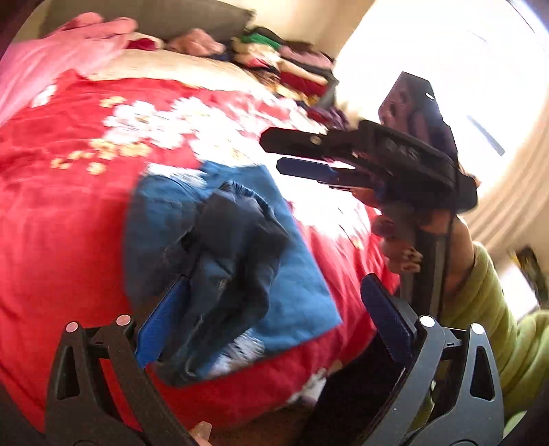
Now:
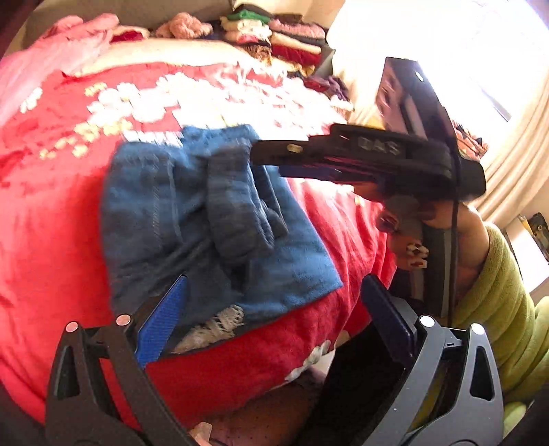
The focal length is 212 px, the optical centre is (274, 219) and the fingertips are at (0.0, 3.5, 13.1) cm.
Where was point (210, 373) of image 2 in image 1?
[227, 395]
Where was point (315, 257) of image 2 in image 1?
[321, 297]
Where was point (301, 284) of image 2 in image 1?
[308, 322]
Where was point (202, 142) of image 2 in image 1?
[221, 180]
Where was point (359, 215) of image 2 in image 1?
[357, 257]
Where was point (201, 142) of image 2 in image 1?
[220, 180]
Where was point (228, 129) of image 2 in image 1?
[245, 169]
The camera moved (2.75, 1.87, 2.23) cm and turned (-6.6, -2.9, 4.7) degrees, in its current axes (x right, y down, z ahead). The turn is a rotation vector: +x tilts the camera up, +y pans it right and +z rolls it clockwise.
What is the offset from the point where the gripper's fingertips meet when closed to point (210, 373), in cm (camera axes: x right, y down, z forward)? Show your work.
Match in image 1: (227, 395)
Lens distortion: too large to triangulate
Depth ≈ 12.5 cm
Right of the camera ≈ -4.9 cm
Down from the camera ≈ 11.8 cm
Offset = (right, down, depth) − fingertips = (-4.9, 11.8, 12.5) − (0.0, 3.5, 13.1) = (-4.9, 8.3, -0.6) cm
If I closed now, would that point be between the fingertips? no
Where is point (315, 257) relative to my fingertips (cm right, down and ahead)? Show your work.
Match in image 1: (321, 297)
Lens distortion: too large to triangulate
Depth ≈ 20.1 cm
Right of the camera = (x − centre x) × depth / focal length = (315 − 274) × 20.1 / 212 = 3.9 cm
Down from the camera = (y − centre y) × depth / focal length = (257 − 219) × 20.1 / 212 = 3.6 cm
Offset = (right, down, depth) − fingertips = (3.9, 3.6, 20.1) − (0.0, 3.5, 13.1) = (3.9, 0.1, 7.0) cm
If I closed now, would that point be between the fingertips? no
